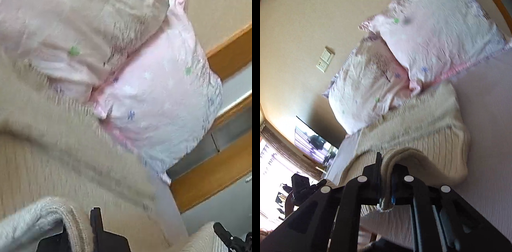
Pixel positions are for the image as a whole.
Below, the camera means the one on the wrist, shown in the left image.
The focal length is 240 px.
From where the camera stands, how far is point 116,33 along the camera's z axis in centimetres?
46.5

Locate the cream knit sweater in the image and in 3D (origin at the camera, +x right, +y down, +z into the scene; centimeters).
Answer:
[21,171], at (-10.3, 4.4, 22.4)

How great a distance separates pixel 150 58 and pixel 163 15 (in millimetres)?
114

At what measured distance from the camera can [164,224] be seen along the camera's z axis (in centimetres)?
57.2

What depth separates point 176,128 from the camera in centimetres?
68.9

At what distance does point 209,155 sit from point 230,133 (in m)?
0.275

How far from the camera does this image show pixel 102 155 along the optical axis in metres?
0.449

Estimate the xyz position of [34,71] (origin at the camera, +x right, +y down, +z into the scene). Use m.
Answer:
(-0.157, -0.101, 0.402)

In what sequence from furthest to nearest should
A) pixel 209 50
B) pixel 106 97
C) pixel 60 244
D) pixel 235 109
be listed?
pixel 235 109
pixel 209 50
pixel 106 97
pixel 60 244

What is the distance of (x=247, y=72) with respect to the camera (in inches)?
36.70

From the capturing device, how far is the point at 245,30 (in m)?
0.757

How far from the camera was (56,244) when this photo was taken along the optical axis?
82 mm

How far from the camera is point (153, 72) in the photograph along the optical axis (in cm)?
58.4

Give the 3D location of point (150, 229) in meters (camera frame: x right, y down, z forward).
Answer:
(0.053, 0.201, 0.450)

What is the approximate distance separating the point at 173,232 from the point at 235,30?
691 mm

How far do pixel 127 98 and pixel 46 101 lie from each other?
237mm

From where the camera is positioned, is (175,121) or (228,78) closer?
(175,121)

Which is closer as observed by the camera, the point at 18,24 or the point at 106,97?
the point at 18,24
